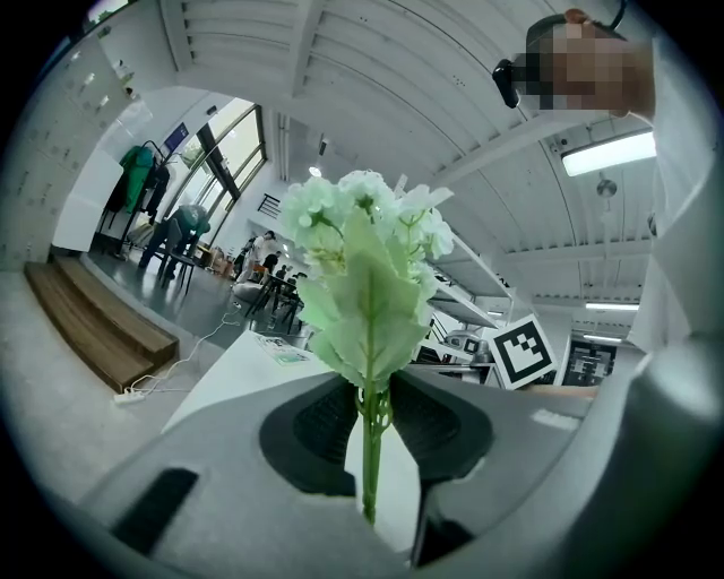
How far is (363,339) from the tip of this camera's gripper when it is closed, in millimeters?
42

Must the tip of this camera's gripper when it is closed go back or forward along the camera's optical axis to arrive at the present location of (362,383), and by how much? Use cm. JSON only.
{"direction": "back", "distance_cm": 2.5}

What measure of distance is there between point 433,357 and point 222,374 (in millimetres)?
5049

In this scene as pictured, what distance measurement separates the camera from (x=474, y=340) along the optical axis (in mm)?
1741

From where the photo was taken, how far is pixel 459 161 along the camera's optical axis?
149.1 centimetres

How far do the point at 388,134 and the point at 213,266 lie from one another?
5155 millimetres

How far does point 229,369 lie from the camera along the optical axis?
359 millimetres

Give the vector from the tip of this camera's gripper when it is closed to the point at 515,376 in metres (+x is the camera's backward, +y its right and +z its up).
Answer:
(-0.022, 0.144, -0.040)

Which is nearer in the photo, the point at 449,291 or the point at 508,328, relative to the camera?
the point at 508,328

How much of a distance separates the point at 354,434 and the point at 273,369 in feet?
1.066

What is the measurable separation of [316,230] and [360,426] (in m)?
0.488

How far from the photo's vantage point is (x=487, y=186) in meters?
1.656

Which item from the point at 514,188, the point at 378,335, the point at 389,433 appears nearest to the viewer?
the point at 378,335

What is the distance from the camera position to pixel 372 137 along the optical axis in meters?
1.638

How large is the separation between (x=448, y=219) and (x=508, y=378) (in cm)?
255.3

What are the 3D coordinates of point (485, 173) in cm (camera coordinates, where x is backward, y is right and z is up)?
(-150.9, 134.9, 128.3)

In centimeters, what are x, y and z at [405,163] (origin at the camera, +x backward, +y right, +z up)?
(-187.6, 48.5, 156.0)

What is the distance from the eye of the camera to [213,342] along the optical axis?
121.3 cm

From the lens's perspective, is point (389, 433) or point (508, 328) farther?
point (389, 433)

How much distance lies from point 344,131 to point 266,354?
92.00 inches

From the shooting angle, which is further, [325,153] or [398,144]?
[325,153]

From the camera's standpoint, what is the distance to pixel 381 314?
78mm

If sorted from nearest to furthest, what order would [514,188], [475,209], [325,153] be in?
[514,188] → [475,209] → [325,153]

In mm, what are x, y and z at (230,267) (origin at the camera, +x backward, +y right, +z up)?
(-4056, -3855, 522)

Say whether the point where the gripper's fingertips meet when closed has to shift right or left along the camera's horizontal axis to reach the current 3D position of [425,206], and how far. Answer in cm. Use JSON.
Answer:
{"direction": "right", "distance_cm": 3.4}

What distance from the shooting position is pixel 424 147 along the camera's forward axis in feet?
5.127

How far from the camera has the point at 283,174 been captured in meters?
5.643
